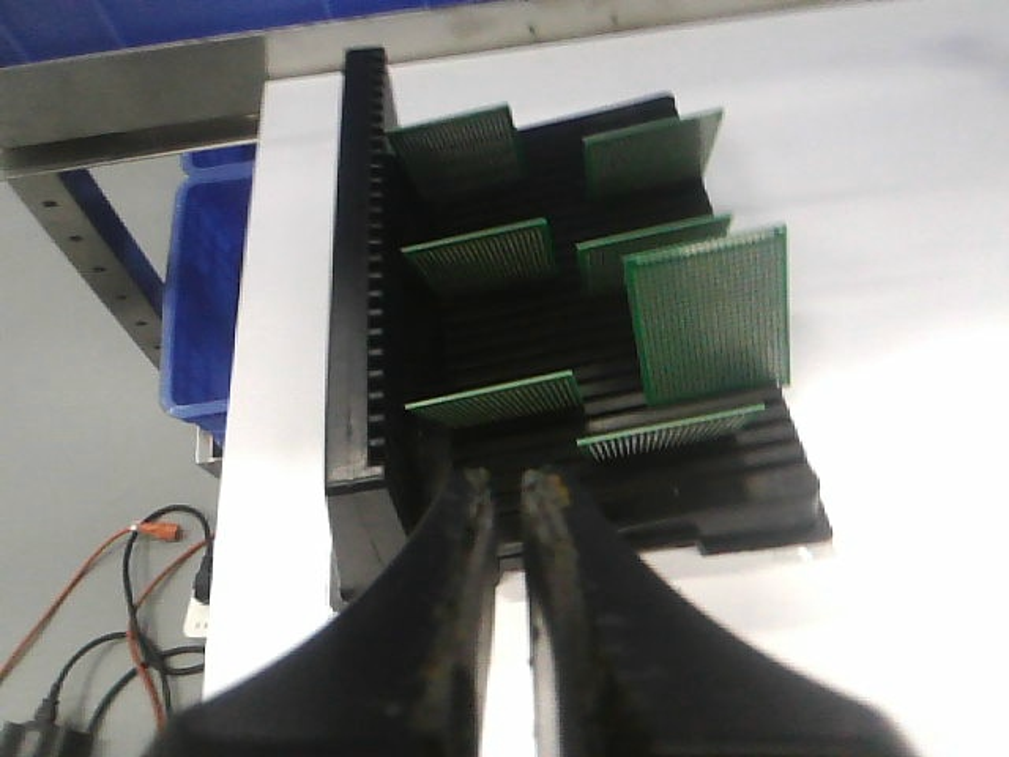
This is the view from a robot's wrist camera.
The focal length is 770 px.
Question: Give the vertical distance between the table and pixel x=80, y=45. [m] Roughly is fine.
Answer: Its height is 0.04 metres.

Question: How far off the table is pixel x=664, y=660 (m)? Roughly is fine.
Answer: Its height is 0.25 metres.

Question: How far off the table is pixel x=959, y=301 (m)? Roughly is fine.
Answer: It's 0.00 metres up.

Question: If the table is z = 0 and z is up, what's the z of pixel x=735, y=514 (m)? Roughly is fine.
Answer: It's 0.03 metres up.

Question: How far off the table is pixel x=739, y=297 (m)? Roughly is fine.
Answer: It's 0.08 metres up.

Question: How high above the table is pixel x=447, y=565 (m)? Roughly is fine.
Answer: It's 0.23 metres up.

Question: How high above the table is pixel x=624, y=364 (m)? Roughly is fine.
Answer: Its height is 0.03 metres.

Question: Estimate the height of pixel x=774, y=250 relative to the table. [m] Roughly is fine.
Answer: It's 0.10 metres up.

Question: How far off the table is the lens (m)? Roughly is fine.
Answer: It's 0.32 metres up.

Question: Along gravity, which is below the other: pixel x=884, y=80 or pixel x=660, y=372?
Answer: It's pixel x=884, y=80.

